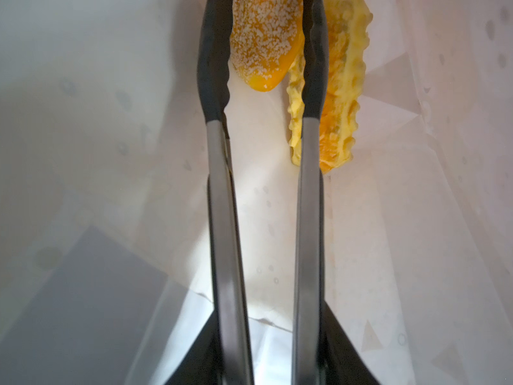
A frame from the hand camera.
Determine whether the speckled bun located at x=263, y=43 is within 0.09 m of the end-effector fingertips.
[a] No [b] Yes
a
